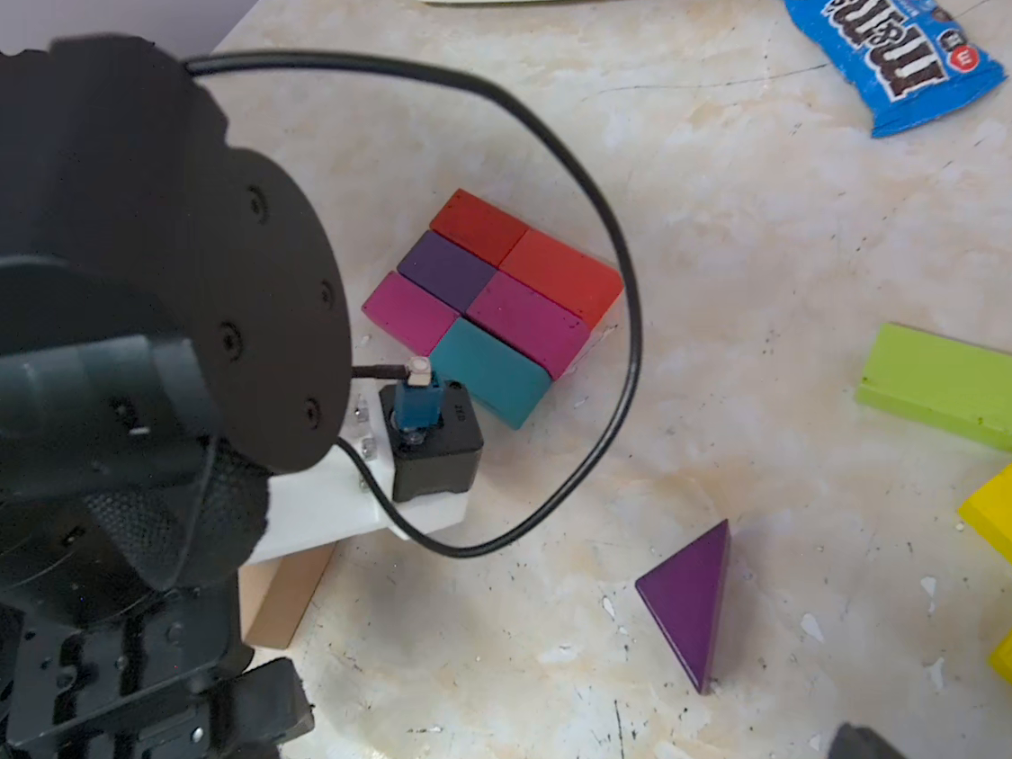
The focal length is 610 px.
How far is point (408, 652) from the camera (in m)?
0.273
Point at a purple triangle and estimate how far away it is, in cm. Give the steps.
Position in the image: (693, 599)
Opposite edges: (640, 597), (721, 607)
Span in the image = sqrt((721 - 640)^2 + (607 - 597)^2) = 82 px
True span: about 2.8 cm
Depth = focal length * true span / span in the image = 610 * 2.8 / 82 = 20.8 cm
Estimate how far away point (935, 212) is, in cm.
27.6
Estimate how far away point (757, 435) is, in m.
0.262
